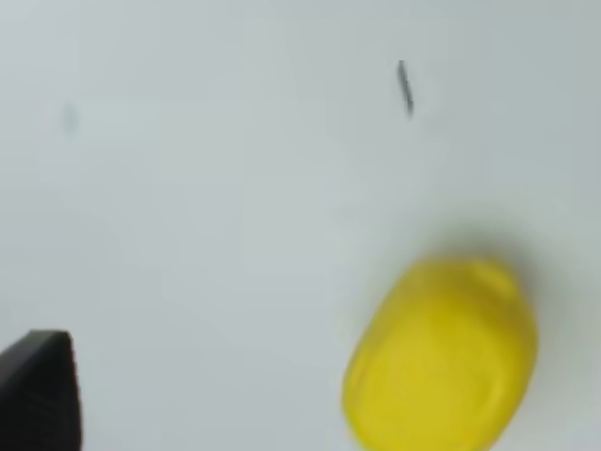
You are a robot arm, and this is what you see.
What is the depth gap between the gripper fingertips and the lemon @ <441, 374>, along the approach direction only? 115 mm
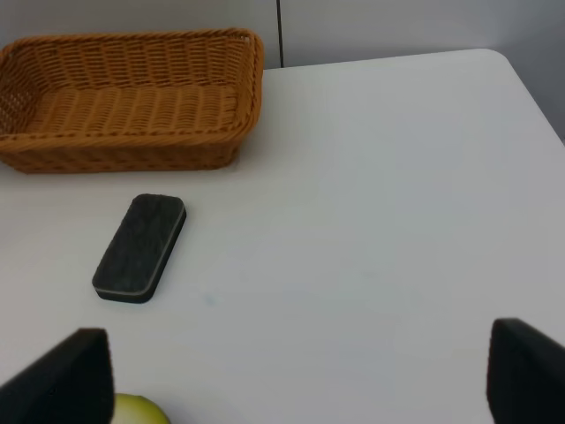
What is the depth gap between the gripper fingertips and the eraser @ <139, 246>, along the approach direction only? 328 mm
